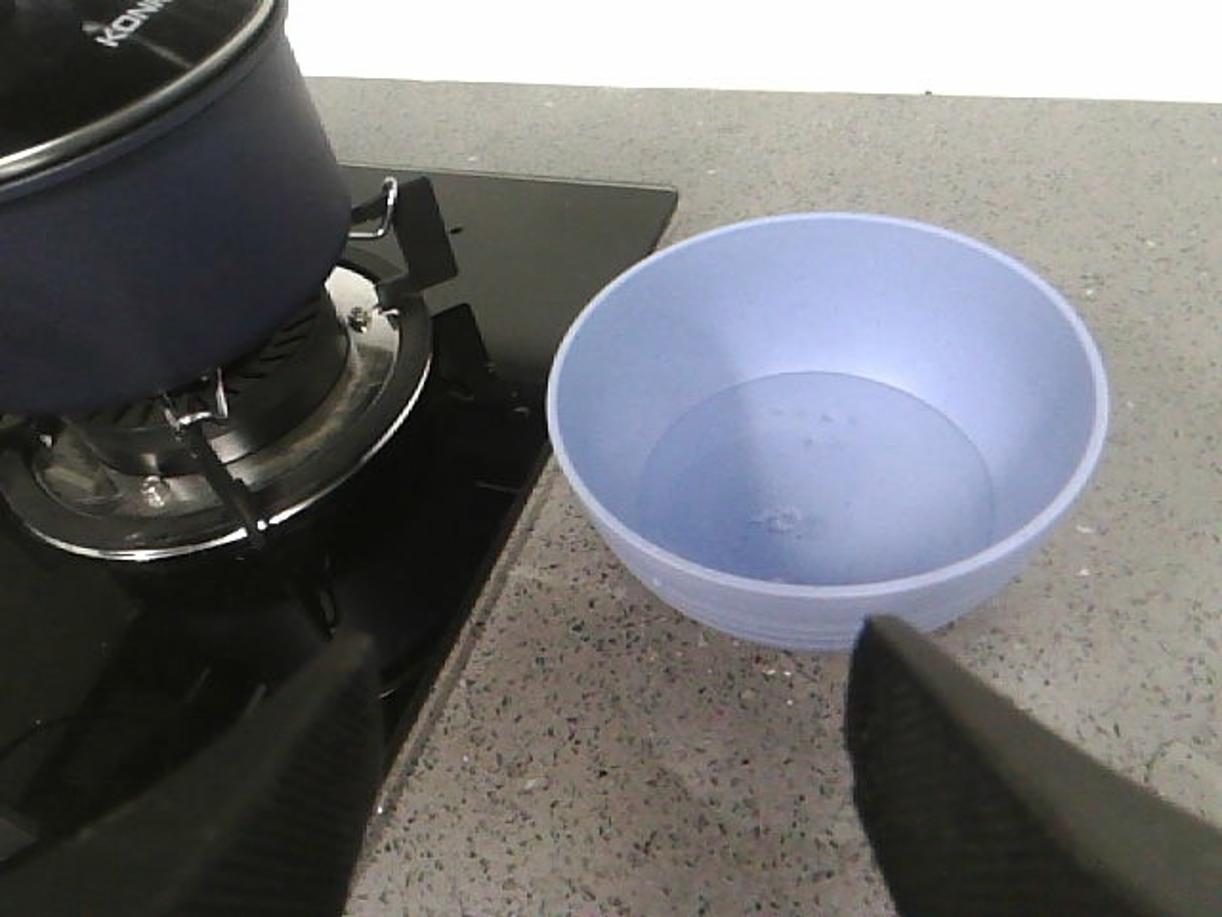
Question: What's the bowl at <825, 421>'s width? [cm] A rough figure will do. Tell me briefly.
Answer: Edge to edge, the bowl at <825, 421> spans 14 cm.

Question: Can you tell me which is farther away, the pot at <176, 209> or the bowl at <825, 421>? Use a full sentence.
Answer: Of the pot at <176, 209> and the bowl at <825, 421>, the more distant from the viewpoint is the bowl.

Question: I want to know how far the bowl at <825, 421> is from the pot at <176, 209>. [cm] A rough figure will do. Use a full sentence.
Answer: A straight line from the bowl at <825, 421> to the pot at <176, 209> would be 21 cm long.

